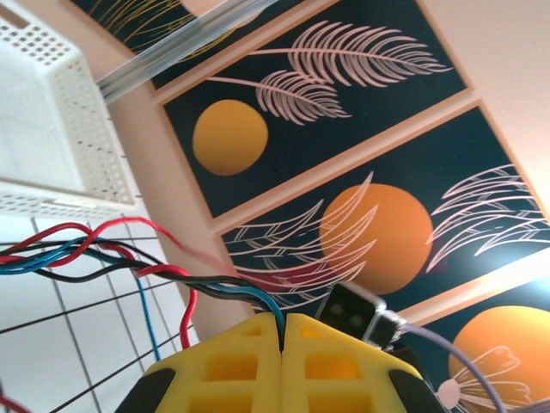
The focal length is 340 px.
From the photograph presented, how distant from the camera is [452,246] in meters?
0.68

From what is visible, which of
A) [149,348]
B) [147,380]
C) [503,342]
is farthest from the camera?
[503,342]

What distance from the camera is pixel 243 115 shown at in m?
0.79

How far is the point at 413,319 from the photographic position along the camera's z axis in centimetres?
68.7

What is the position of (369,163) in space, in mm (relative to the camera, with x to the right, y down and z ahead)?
(203, -94, 721)

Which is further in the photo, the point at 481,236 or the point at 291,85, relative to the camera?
the point at 291,85

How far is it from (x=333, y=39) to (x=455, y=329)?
0.66m

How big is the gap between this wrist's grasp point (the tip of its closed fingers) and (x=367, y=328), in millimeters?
195

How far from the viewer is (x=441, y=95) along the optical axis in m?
0.69

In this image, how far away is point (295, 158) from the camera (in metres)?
0.76

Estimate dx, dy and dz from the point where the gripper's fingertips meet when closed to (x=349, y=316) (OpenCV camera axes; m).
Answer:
(0.059, 0.052, 0.178)

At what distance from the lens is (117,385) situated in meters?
0.46

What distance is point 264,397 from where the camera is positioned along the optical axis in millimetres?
56

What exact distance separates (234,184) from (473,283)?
539 millimetres

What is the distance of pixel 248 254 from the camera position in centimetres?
76.5

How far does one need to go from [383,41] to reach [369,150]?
0.775 ft

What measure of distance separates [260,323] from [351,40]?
78.5 centimetres

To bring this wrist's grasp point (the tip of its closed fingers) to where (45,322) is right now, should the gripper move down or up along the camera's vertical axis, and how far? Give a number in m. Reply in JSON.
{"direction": "down", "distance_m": 0.102}

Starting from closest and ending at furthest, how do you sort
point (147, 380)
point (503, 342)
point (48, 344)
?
1. point (147, 380)
2. point (48, 344)
3. point (503, 342)

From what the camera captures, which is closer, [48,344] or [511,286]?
[48,344]

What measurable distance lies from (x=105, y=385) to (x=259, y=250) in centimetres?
39.6

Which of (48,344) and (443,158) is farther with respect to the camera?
(443,158)

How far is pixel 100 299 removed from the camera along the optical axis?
0.50 metres

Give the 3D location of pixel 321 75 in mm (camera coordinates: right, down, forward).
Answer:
(107, -295, 751)

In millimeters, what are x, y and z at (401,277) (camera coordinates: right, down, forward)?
(264, 142, 696)

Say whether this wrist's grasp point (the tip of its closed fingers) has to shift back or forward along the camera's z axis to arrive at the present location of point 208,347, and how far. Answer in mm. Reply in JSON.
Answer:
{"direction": "back", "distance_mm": 21}
